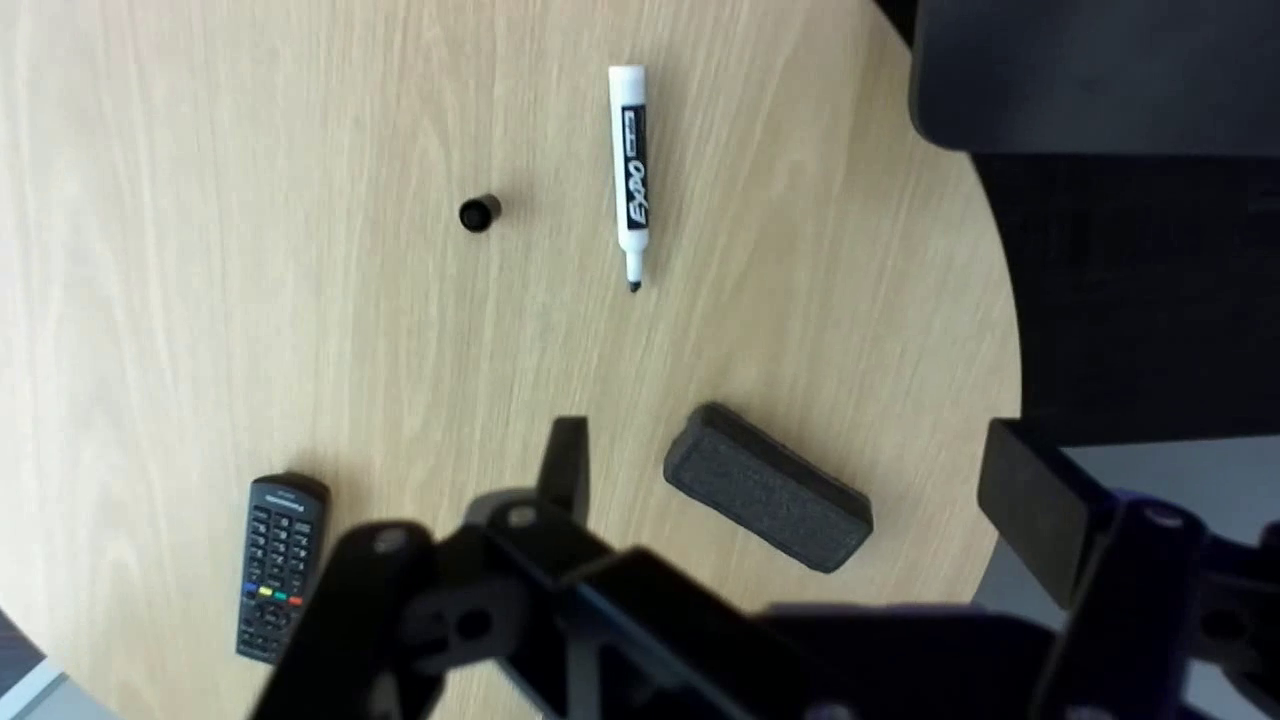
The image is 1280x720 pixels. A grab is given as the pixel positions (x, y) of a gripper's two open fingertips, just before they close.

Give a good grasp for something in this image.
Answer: [[463, 180], [505, 239]]

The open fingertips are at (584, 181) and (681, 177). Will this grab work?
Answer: Yes

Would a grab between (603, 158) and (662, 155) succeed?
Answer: Yes

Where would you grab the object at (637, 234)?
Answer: [[600, 184], [666, 183]]

